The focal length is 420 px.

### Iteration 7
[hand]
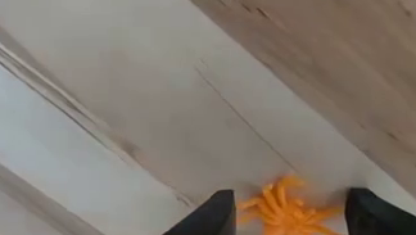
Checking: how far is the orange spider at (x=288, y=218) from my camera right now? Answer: approx. 10.3 cm
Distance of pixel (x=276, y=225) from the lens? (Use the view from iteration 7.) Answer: approx. 10.5 cm
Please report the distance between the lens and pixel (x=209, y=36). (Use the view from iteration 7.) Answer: approx. 8.3 cm

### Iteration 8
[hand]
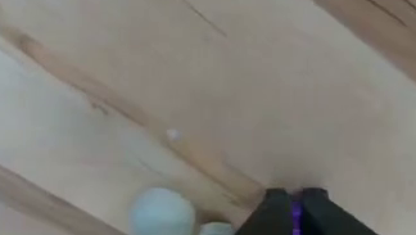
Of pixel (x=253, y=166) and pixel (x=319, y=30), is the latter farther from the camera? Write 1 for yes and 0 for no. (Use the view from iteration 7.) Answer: 0
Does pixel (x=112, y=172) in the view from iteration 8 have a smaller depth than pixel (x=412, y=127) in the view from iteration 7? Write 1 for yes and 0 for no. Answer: 0
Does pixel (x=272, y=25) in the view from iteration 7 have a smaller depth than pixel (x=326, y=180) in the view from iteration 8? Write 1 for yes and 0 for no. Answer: 1
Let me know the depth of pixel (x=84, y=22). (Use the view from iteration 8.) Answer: approx. 9.2 cm
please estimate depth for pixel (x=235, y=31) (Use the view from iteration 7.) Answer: approx. 8.1 cm
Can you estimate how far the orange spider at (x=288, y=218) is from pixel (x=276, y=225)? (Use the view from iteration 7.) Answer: approx. 0.4 cm
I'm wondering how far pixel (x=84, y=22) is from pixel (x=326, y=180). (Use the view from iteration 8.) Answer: approx. 6.6 cm
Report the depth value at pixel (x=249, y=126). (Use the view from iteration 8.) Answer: approx. 9.6 cm
